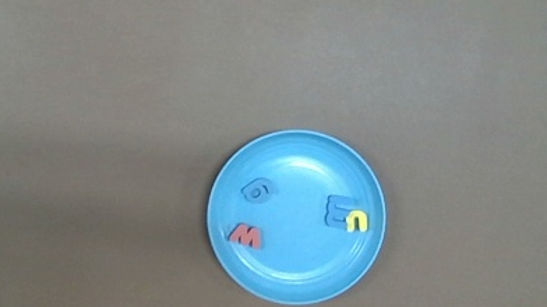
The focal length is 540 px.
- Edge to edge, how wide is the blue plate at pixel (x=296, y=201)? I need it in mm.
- 195 millimeters
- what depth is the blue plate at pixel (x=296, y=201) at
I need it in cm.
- 61.7 centimeters
